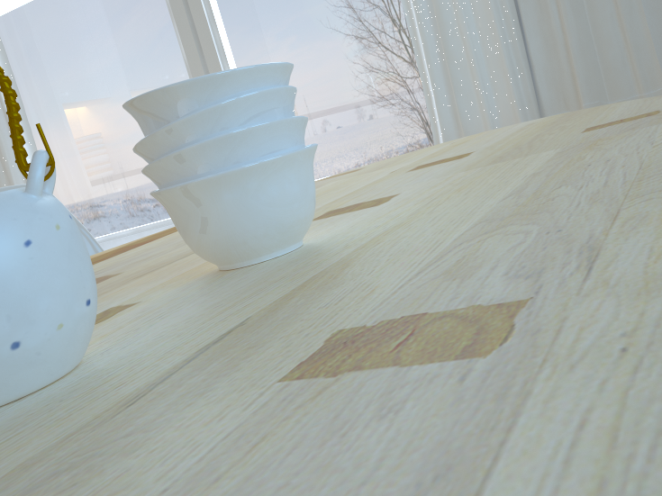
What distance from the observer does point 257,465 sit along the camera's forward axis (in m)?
0.24

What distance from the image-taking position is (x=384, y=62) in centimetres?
302

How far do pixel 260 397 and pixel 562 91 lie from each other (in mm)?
2487

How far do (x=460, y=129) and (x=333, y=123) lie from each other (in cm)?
59

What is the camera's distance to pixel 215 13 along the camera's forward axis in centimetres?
327

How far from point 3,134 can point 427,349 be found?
3.80 meters

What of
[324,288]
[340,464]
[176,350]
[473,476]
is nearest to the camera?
[473,476]

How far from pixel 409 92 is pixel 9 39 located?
203cm

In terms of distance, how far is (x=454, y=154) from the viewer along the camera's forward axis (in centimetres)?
124

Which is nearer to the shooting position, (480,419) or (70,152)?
(480,419)

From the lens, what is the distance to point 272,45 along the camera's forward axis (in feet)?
10.5

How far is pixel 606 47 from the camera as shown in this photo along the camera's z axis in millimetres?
2514

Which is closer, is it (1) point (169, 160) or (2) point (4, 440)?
(2) point (4, 440)

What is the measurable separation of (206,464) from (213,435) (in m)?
0.03

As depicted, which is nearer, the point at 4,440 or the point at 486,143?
the point at 4,440

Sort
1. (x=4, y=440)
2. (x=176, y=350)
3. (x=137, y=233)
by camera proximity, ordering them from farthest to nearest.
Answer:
(x=137, y=233), (x=176, y=350), (x=4, y=440)

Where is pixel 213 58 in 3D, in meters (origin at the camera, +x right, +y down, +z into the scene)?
(-0.49, -0.79, 3.29)

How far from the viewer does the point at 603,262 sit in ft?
1.16

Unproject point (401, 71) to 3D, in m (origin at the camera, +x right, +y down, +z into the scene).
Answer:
(0.27, -0.67, 3.00)

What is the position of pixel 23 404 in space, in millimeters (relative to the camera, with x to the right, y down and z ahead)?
(-157, 80, 408)

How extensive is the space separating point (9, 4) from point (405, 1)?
203 cm

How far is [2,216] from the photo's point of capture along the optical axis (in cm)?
41

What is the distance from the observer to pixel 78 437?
324 mm
